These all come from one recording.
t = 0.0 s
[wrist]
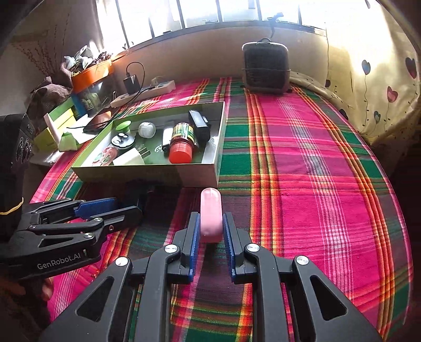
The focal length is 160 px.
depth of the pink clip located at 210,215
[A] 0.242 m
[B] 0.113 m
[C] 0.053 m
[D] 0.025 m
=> [B] 0.113 m
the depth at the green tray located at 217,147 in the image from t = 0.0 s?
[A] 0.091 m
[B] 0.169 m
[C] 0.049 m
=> [B] 0.169 m
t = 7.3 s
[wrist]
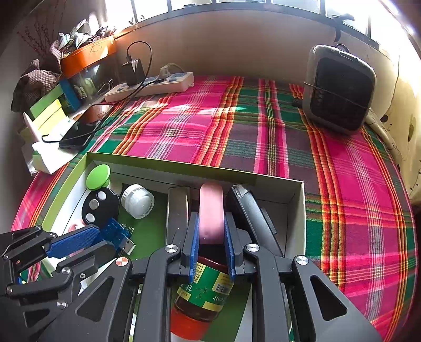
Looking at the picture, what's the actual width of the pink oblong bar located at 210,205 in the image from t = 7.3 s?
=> 0.018 m
